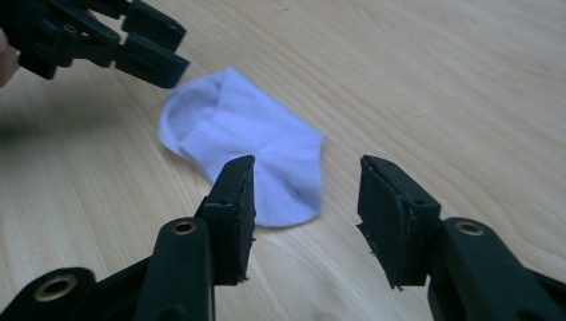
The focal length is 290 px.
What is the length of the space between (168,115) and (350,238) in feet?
0.48

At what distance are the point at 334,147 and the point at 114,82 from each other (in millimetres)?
198

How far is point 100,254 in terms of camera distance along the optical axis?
16.6 cm

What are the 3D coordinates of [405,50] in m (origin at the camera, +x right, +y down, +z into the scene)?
(0.113, -0.101, 0.265)

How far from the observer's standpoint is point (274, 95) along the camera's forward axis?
0.24 m

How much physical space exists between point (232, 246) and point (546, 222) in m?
0.19

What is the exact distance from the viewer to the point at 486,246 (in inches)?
2.45

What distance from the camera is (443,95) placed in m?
0.23

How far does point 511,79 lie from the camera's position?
0.24 meters

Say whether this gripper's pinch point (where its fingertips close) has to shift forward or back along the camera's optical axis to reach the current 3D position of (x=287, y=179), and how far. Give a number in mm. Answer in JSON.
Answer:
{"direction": "forward", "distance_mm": 71}

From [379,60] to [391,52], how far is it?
0.056 ft

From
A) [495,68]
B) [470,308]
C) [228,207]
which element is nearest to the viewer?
[470,308]

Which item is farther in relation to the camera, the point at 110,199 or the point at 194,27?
the point at 194,27

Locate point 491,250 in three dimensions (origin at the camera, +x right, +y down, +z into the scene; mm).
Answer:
(44, 19, 61)

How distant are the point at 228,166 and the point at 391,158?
137 mm

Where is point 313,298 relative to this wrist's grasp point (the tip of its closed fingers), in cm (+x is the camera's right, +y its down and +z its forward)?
(0.7, 6.5, 3.8)

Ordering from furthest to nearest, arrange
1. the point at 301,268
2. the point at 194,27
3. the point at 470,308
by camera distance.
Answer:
the point at 194,27, the point at 301,268, the point at 470,308

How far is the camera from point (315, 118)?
0.22 m

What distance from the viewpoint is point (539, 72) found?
0.24m

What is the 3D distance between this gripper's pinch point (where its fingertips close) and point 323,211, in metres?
0.07

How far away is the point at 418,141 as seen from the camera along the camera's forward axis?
0.21m

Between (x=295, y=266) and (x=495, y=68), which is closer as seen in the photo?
(x=295, y=266)

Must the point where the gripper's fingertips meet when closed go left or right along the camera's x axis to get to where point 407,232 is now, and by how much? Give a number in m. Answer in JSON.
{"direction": "right", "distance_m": 0.023}

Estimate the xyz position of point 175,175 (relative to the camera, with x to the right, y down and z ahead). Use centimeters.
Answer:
(-7.2, 1.1, 19.5)

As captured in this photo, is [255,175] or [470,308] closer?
[470,308]

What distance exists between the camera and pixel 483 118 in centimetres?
21.6

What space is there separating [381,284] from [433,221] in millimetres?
96
